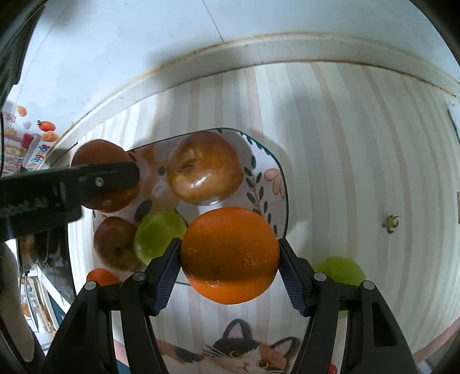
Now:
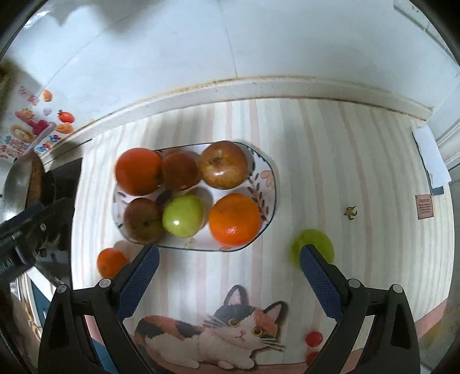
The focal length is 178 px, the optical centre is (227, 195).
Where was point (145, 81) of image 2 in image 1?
[111, 70]
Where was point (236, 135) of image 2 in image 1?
[229, 120]
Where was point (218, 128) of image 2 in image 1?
[205, 112]
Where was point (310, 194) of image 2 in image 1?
[338, 200]
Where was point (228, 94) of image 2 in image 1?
[214, 64]
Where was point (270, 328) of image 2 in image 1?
[278, 362]
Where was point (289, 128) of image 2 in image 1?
[303, 102]
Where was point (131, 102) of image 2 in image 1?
[105, 96]
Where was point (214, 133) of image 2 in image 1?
[200, 118]
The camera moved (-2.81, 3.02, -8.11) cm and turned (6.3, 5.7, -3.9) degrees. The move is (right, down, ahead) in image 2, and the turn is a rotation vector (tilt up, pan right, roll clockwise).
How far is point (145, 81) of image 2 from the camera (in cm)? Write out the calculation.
In image 1: (111, 70)
Lens distortion: too large to triangulate
Estimated depth ≈ 26.2 cm
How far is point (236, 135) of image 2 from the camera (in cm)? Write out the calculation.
In image 1: (229, 120)
Lens distortion: too large to triangulate
Estimated depth ≈ 29.2 cm
